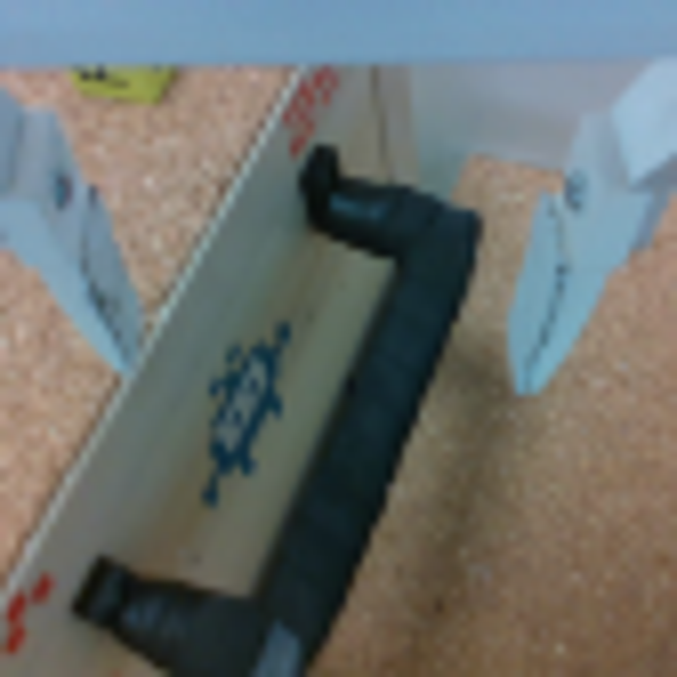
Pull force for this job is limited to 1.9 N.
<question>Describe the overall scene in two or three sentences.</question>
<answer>Two pale gripper fingers reach in from the left and right sides, on either side of a pale panel with a piece of hardware attached. The surface below is speckled brown, like cork, and a small yellow-green object is at the upper left.</answer>
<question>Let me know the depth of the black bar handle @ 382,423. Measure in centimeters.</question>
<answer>roughly 31.9 cm</answer>
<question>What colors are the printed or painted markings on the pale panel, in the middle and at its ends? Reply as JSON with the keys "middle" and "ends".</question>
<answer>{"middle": "blue", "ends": "red"}</answer>
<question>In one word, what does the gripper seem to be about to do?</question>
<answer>Grasping</answer>
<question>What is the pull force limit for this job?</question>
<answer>1.9 N</answer>
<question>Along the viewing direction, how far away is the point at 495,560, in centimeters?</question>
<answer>roughly 44.0 cm</answer>
